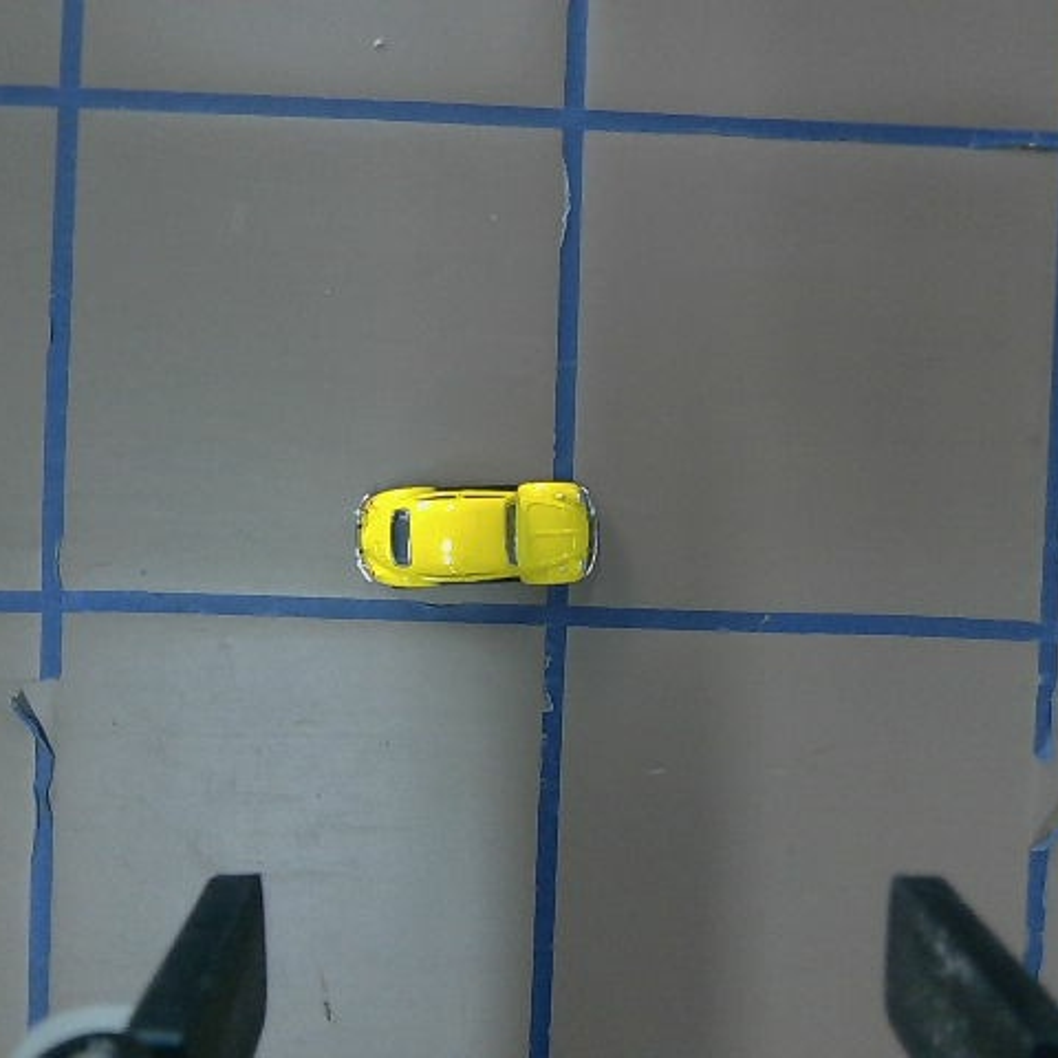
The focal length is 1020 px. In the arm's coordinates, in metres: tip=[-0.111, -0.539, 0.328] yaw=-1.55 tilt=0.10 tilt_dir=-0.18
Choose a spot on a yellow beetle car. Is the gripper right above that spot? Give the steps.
Yellow beetle car: pixel (474, 536)
Spot straight below the gripper: (501, 646)
Error right in the picture ≈ -0.012 m
Error up in the picture ≈ 0.054 m
Picture right, in the arm's axes = (cos(yaw), sin(yaw)) = (cos(-1.55), sin(-1.55)) = (0.021, -1.000)
Picture up, in the arm's axes = (-sin(yaw), cos(yaw)) = (1.000, 0.021)
Move = error right × picture right + error up × picture up = -0.012 × (0.021, -1.000) + 0.054 × (1.000, 0.021) = (0.054, 0.013) m
Goal = tip + move = (-0.111, -0.539) + (0.054, 0.013) = (-0.057, -0.526) m
Length of the move = √(0.054² + 0.013²) = 0.056 m
Lined up (within 0.02 m)? 0.056 ≥ 0.02, so no
